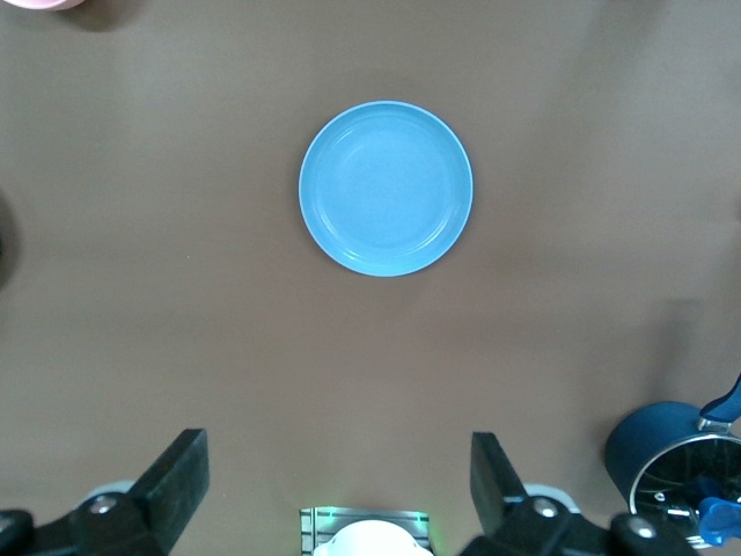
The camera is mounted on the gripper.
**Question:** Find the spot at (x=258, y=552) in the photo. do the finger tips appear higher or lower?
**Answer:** The finger tips are higher in the photo.

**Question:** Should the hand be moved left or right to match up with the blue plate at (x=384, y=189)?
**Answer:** Right, that's it.

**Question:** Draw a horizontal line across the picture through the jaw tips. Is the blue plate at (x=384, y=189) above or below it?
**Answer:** The blue plate at (x=384, y=189) appears above the jaw tips in the picture.

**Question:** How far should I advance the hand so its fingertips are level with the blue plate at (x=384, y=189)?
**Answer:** About 38.4 centimeters.

